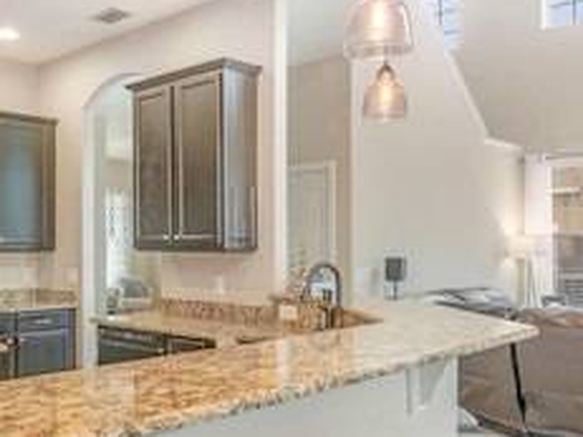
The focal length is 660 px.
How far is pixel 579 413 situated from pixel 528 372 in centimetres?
37

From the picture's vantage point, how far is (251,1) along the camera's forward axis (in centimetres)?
423

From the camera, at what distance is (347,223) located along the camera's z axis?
6491 millimetres

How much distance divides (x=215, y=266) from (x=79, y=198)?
5.13 feet

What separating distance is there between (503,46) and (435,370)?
7816 mm

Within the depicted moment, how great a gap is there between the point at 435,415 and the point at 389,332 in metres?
0.36

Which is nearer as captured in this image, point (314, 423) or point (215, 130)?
point (314, 423)

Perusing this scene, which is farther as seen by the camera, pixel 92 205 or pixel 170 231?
pixel 92 205

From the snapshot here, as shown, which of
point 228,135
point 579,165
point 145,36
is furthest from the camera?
point 579,165

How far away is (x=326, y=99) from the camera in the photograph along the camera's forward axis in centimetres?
664

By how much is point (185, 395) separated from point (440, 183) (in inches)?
266

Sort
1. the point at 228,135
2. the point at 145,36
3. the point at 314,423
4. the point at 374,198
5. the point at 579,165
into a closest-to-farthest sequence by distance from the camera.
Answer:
the point at 314,423 < the point at 228,135 < the point at 145,36 < the point at 374,198 < the point at 579,165

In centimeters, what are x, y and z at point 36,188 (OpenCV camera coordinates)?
(-218, -26, 535)

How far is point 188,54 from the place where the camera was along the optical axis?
15.0 feet

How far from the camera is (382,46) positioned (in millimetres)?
2657

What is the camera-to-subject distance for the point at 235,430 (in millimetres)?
1640

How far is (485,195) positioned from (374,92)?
5219mm

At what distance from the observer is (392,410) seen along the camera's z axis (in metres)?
2.21

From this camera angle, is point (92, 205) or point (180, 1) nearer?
point (180, 1)

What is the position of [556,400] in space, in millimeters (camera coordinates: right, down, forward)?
(1674, 1207, 4772)

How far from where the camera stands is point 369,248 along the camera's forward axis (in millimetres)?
6705

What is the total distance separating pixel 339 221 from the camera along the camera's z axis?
6.55m

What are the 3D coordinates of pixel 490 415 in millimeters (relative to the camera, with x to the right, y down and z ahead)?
(1373, 1432, 5137)
